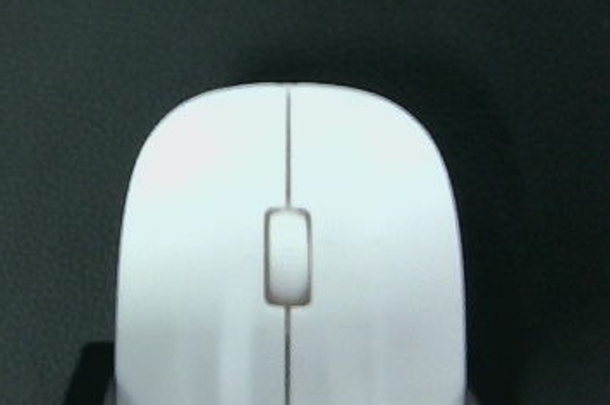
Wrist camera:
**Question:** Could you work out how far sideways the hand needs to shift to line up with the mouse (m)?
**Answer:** right: 0.001

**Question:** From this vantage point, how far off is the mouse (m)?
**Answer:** 0.135

